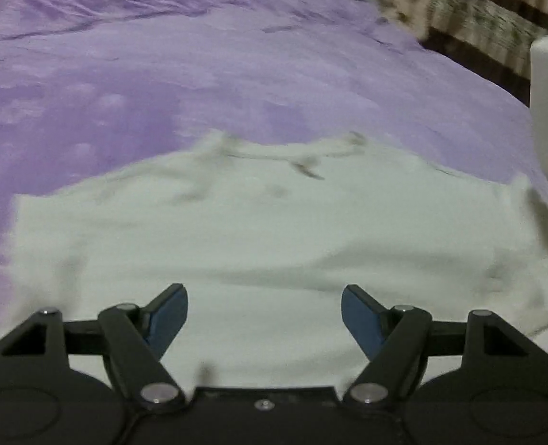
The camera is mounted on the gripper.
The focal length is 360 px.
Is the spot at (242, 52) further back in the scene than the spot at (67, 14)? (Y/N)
N
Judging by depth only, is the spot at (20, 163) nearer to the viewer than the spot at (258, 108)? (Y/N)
Y
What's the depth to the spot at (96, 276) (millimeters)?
221
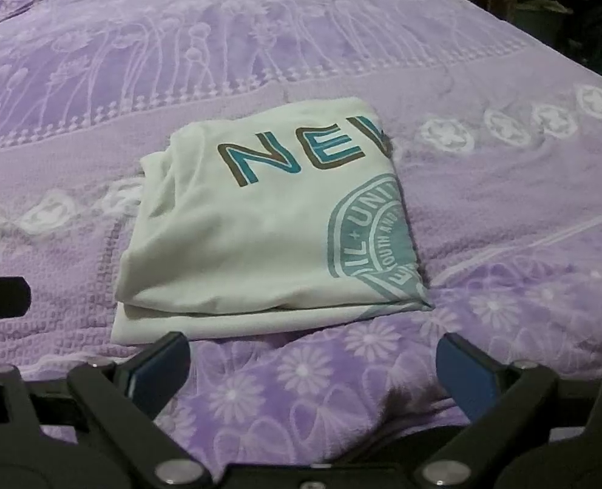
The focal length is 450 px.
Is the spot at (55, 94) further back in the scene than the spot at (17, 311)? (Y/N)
Y
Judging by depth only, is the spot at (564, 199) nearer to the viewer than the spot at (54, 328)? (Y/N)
N
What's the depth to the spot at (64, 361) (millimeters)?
301
